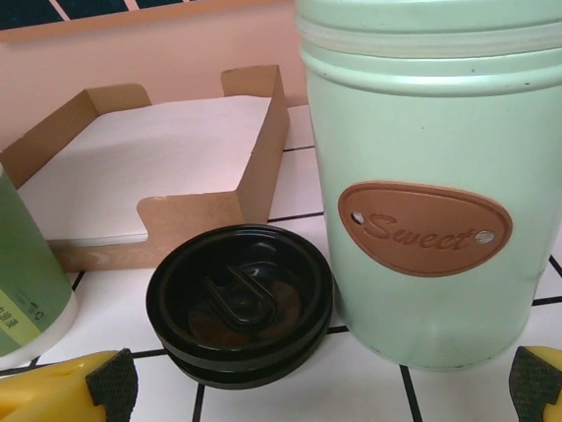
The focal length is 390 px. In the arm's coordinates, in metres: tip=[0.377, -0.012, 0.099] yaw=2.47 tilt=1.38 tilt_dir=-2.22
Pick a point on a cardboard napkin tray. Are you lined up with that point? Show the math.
Cardboard napkin tray: at (147, 154)
Where the gripper would land if lowered vertically: below the image
Gap right in the image ≈ -0.149 m
Gap up in the image ≈ 0.242 m
Image right, in the arm's axes = (cos(yaw), sin(yaw)) = (cos(2.47), sin(2.47)) = (-0.783, 0.622)
Image up, in the arm's axes = (-sin(yaw), cos(yaw)) = (-0.622, -0.783)
Move = gap right × image right + gap up × image up = -0.149 × (-0.783, 0.622) + 0.242 × (-0.622, -0.783) = (-0.034, -0.282) m
Goal = tip + move = (0.377, -0.012) + (-0.034, -0.282) = (0.343, -0.294) m
Distance to move = √((-0.034)² + (-0.282)²) = 0.284 m
Lined up (within 0.02 m)? 0.284 ≥ 0.02, so no
